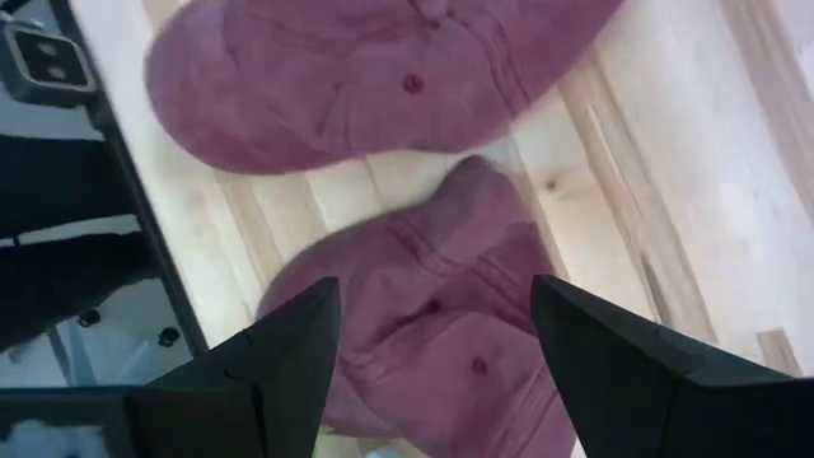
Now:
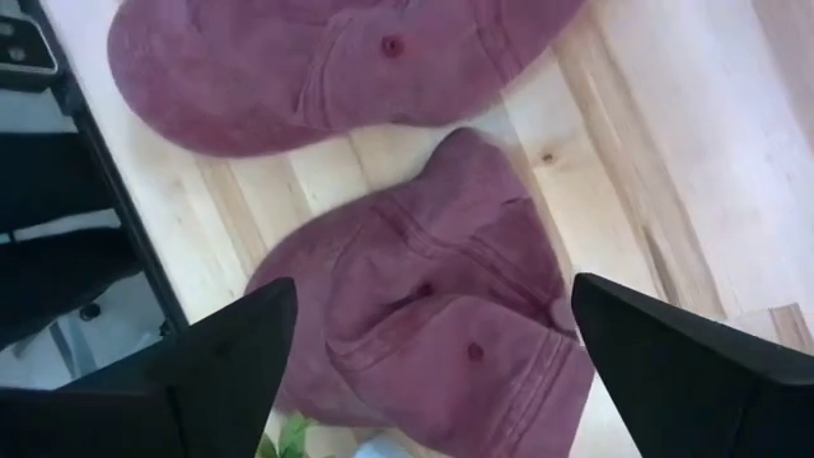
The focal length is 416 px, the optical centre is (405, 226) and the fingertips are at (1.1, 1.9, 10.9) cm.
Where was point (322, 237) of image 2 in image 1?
[337, 253]
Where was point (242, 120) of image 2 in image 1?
[266, 140]
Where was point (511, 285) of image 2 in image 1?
[515, 304]
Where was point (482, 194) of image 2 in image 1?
[489, 218]
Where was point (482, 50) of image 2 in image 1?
[495, 88]
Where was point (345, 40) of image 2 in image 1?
[370, 76]
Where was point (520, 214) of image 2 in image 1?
[525, 237]
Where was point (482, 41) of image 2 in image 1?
[495, 80]
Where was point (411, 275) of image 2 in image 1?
[422, 291]
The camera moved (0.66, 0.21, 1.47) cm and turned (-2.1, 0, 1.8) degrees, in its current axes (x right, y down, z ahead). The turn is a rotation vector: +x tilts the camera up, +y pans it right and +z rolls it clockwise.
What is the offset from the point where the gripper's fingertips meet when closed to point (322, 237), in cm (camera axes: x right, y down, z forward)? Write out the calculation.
Same point in image 1: (337, 253)
Lens distortion: small
Without the rotation = (337, 253) rotated by (2.1, 0, -1.8) degrees = (338, 240)
Disparity in x = 338 − 322 = 16 px
Pixels from centre = 338 − 405 = -67 px
Depth = (focal length × move right − pixels from centre × move ahead) ÷ disparity = (416 × 0.66 − (-67) × 1.47) ÷ 16 = (274.56 − (-98.49)) ÷ 16 = 373.05 ÷ 16 = 23.3 cm
Right of the camera = (x − centre x) × depth ÷ focal length = (322 − 405) × 23.3 ÷ 416 = -4.6 cm
Down from the camera = (y − centre y) × depth ÷ focal length = (237 − 226) × 23.3 ÷ 416 = 0.6 cm
Offset = (right, down, depth) − fingertips = (-4.6, 0.6, 23.3) − (1.1, 1.9, 10.9) = (-5.7, -1.3, 12.4) cm
Would the fingertips close on that exact spot? no
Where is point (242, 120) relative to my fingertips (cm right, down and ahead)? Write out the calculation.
Same point in image 1: (266, 140)
Lens distortion: small
Without the rotation = (266, 140) rotated by (2.1, 0, -1.8) degrees = (262, 128)
Disparity in x = 262 − 242 = 20 px
Pixels from centre = 262 − 405 = -143 px
Depth = (focal length × move right − pixels from centre × move ahead) ÷ disparity = (416 × 0.66 − (-143) × 1.47) ÷ 20 = (274.56 − (-210.21)) ÷ 20 = 484.77 ÷ 20 = 24.2 cm
Right of the camera = (x − centre x) × depth ÷ focal length = (242 − 405) × 24.2 ÷ 416 = -9.5 cm
Down from the camera = (y − centre y) × depth ÷ focal length = (120 − 226) × 24.2 ÷ 416 = -6.2 cm
Offset = (right, down, depth) − fingertips = (-9.5, -6.2, 24.2) − (1.1, 1.9, 10.9) = (-10.6, -8.1, 13.3) cm
Would the fingertips close on that exact spot? no
